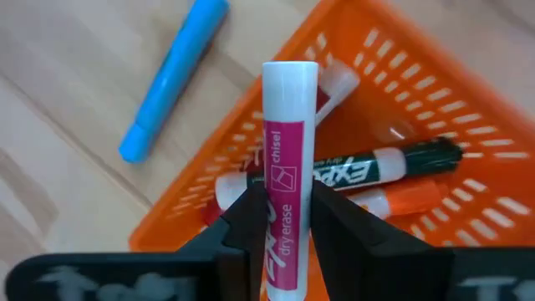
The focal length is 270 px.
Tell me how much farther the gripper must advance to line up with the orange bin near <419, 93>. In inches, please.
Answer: approximately 0.9 inches
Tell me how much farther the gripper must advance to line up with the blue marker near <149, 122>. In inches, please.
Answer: approximately 2.9 inches
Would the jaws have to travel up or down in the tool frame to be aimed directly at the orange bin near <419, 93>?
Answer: up
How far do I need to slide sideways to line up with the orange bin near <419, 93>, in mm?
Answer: 57 millimeters to the right
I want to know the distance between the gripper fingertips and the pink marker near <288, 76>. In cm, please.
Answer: approximately 4.9 centimeters
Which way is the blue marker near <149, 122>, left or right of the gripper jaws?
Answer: left
